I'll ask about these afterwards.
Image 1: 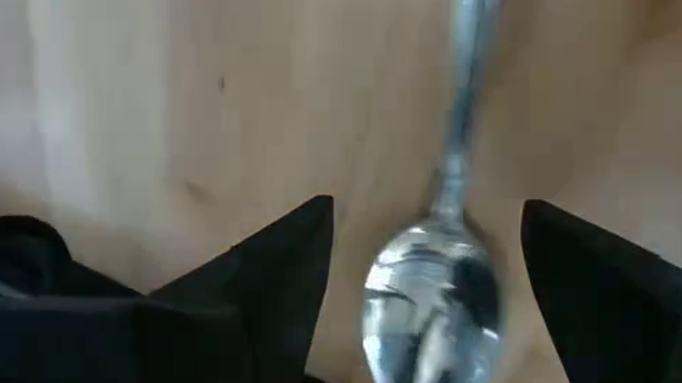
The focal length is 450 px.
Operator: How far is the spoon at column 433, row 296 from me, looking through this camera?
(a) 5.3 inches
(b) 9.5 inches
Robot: (a)
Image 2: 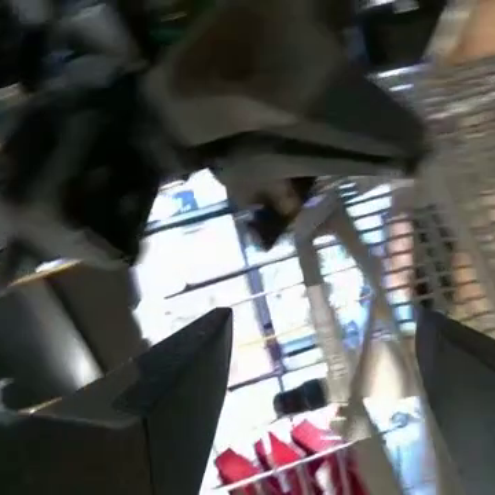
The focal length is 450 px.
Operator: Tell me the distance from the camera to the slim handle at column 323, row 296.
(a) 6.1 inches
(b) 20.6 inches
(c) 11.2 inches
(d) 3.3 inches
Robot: (c)
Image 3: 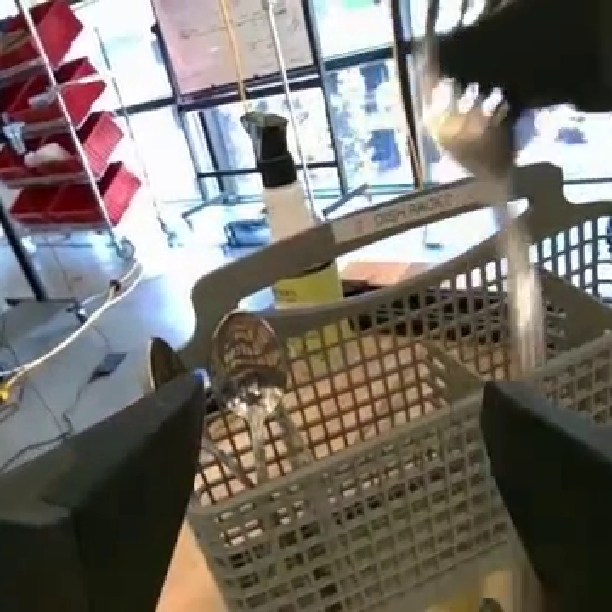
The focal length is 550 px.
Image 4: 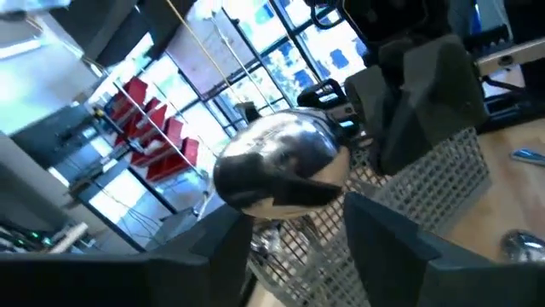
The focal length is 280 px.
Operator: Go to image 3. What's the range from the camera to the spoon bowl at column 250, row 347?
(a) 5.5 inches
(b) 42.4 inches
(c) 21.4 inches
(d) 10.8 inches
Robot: (d)
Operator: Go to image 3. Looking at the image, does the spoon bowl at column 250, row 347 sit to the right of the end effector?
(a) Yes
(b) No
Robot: (b)
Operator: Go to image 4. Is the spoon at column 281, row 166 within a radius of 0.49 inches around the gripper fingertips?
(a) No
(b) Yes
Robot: (a)
